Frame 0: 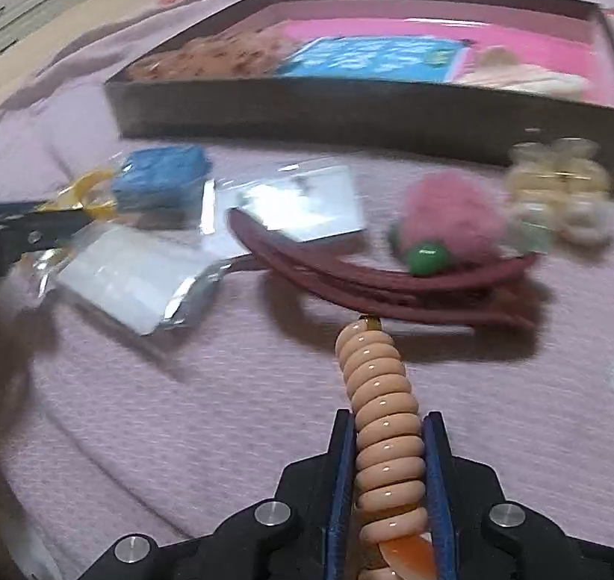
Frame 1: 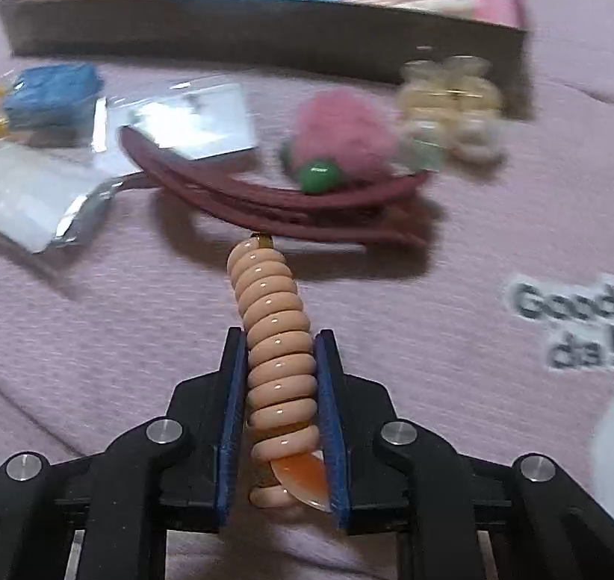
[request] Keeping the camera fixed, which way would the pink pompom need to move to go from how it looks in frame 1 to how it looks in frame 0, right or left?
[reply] right
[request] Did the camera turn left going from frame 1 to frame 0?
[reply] yes
